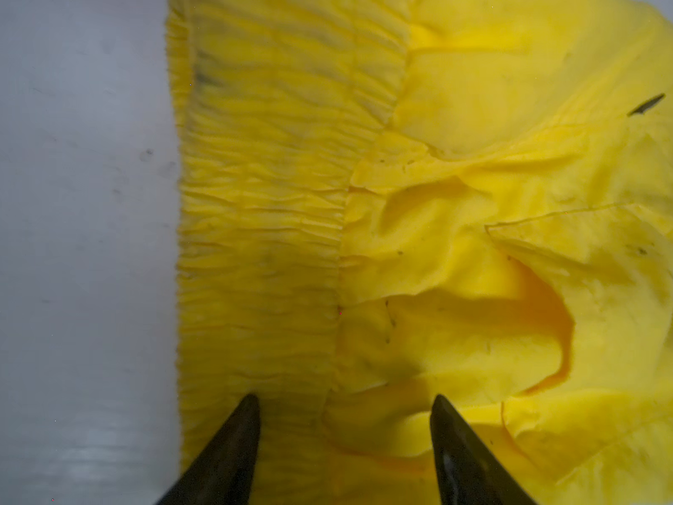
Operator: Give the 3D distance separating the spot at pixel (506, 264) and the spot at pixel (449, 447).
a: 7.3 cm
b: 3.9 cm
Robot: a
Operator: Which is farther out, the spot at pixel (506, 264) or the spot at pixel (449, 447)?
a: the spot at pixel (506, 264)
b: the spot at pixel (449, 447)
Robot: a
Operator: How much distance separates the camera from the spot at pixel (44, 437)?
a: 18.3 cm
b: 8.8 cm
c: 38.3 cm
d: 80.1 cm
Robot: b
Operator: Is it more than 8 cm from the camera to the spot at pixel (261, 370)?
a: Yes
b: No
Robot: a
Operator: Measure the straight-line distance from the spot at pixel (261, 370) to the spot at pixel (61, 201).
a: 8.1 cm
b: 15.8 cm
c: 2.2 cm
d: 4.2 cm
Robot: a
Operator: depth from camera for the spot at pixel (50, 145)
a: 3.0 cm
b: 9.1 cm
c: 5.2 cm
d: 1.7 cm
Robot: b
